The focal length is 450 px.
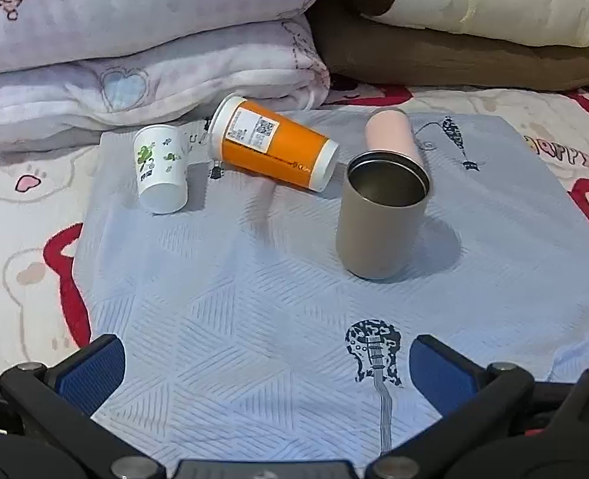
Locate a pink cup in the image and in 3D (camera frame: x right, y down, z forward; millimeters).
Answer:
[389, 135], at (109, -118, 492)

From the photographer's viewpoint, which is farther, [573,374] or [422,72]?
[422,72]

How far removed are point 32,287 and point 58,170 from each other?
0.664 feet

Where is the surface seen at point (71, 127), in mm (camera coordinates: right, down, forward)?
(-301, -153, 538)

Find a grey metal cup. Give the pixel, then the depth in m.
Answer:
(381,216), 0.354 m

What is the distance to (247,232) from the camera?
448mm

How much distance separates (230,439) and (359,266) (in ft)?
0.633

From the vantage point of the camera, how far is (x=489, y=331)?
0.391 meters

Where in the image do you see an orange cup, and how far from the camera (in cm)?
(272, 144), 46.7 cm

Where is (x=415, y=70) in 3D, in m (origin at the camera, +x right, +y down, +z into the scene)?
(0.203, -0.277, 0.681)

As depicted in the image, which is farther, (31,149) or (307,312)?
(31,149)

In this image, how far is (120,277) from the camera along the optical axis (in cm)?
41.1

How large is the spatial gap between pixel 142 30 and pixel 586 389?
1.798 feet

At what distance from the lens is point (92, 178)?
547 mm

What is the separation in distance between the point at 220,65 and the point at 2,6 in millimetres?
290

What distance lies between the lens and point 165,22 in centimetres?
47.5

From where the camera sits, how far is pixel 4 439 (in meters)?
0.057

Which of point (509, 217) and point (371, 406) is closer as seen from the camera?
point (371, 406)

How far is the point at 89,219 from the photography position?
466 mm

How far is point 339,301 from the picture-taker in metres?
0.407

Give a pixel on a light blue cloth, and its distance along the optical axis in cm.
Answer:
(257, 296), 40.3 cm
